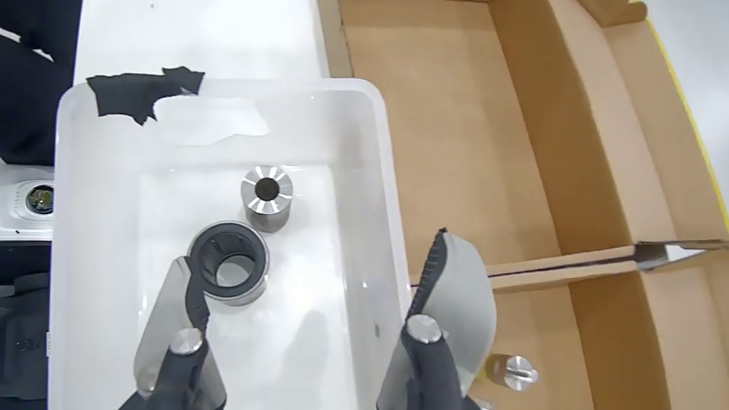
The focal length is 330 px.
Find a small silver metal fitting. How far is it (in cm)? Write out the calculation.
Pixel: (510, 373)
Endpoints: (506, 387), (517, 355)
Size in the image = sqrt((517 - 506)^2 + (387 - 355)^2) = 34 px
True size: about 2.5 cm
Depth = focal length * true size / size in the image = 330 * 2.5 / 34 = 24.3 cm
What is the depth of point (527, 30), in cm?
32.3
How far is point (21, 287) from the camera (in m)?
0.546
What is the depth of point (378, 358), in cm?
23.1
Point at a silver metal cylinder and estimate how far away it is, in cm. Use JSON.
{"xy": [267, 197], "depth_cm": 24.5}
